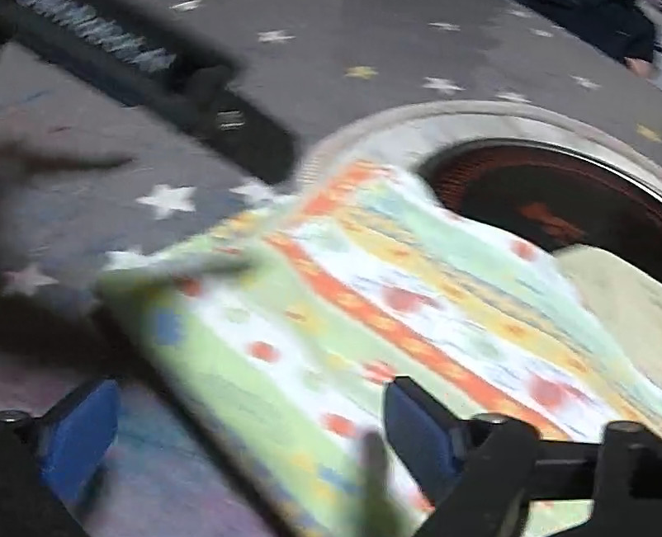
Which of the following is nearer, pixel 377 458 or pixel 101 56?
pixel 101 56

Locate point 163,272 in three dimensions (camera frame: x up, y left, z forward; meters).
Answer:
(-0.002, 0.062, 0.222)

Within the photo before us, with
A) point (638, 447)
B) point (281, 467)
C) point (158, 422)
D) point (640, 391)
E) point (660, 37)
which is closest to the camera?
point (638, 447)

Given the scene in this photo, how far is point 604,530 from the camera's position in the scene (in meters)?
0.06

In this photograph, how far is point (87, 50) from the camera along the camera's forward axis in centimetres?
11.7

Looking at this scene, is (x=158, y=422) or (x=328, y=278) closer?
(x=158, y=422)

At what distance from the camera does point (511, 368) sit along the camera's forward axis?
20.7 centimetres

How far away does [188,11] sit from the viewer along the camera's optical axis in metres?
0.45

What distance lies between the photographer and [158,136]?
12.29 inches

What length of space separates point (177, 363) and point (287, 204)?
0.313 ft

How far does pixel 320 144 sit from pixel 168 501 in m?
0.22

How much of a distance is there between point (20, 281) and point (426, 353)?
0.517ft

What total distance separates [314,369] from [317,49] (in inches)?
12.04

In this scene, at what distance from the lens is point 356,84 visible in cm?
40.1

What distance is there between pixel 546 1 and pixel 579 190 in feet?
4.21

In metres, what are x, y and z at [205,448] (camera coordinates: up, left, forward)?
(-0.058, 0.039, 0.189)

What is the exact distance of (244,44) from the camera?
0.42 m

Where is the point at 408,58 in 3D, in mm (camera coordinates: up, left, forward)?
(160, -63, 454)

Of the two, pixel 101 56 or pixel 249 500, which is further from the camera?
pixel 249 500

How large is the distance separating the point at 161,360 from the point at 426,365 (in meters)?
0.09

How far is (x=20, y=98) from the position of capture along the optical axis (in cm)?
31.9

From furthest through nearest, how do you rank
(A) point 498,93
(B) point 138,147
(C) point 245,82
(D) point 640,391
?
(A) point 498,93, (C) point 245,82, (B) point 138,147, (D) point 640,391

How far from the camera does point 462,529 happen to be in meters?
0.07
